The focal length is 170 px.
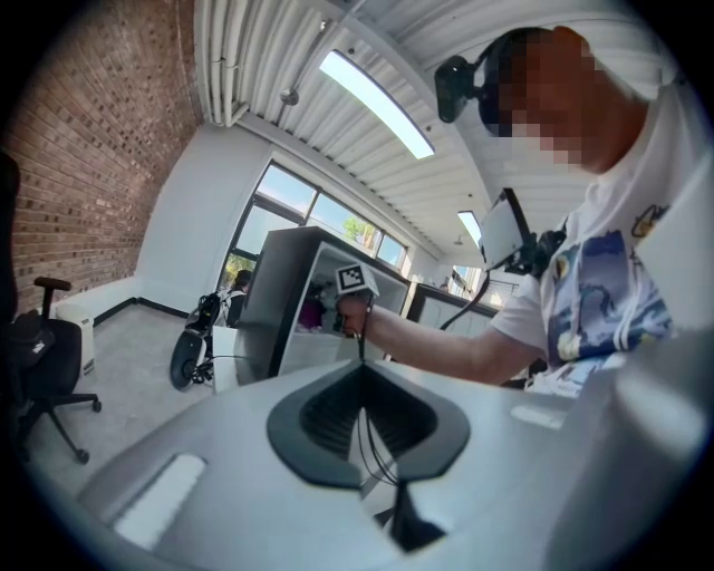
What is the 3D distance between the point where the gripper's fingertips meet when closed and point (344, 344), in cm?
58.2

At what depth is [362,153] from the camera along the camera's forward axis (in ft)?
6.226

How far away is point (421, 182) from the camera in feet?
6.845

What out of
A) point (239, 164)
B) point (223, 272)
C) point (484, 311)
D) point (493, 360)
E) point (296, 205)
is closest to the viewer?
point (493, 360)

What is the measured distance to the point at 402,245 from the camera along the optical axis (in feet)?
13.154

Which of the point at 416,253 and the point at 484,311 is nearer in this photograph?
the point at 484,311

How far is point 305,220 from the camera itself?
254.5 cm

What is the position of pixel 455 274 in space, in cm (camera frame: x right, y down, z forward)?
(236.1, -16.8, 385.4)

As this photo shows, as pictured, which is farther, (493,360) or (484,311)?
(484,311)

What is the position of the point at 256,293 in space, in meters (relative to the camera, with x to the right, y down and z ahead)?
(-0.287, 0.034, 0.413)

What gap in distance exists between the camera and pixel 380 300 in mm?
595

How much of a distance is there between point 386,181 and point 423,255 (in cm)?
221.0

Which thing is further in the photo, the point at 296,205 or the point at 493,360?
the point at 296,205

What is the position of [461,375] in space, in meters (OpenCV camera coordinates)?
(0.183, 0.171, 0.256)

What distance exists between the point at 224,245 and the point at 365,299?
2.412 metres

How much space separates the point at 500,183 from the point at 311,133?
95.27 inches

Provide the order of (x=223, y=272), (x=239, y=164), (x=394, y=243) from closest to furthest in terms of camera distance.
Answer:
(x=239, y=164) → (x=223, y=272) → (x=394, y=243)

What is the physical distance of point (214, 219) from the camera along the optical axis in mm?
1680

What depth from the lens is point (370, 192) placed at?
8.986 ft

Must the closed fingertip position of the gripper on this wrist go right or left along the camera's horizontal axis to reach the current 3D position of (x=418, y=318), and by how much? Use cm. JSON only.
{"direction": "right", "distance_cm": 17.6}

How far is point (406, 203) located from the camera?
276.3 centimetres

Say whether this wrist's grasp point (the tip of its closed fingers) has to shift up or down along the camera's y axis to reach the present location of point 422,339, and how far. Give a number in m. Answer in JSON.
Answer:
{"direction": "down", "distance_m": 0.056}

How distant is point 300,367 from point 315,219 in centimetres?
258.0

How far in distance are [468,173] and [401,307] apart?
2056 millimetres

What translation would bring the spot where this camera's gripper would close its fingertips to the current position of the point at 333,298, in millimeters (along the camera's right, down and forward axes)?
(-67, -18, 237)

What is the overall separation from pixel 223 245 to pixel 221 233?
165 millimetres

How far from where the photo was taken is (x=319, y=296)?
37.1 cm
